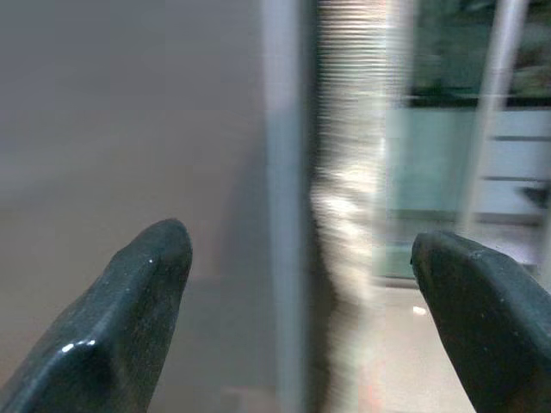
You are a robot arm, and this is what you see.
### At what distance from the camera does the spot at <447, 323> appear?
around 8.3 centimetres

### What distance is the spot at <160, 235> from the camera at?
around 8.3 centimetres

### Length of the straight line joining the spot at <507, 362> and the spot at <160, 235>?
around 7.5 centimetres

### Looking at this photo, would you say the spot at <438, 304> is nearer to the camera than the spot at <133, 323>?
no

### Is the spot at <111, 398> in excess of 10 centimetres from the lens?
no

